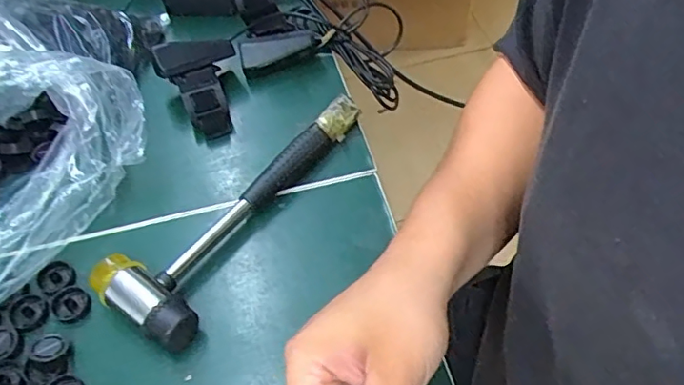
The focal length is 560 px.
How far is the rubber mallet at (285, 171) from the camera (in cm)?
43.2
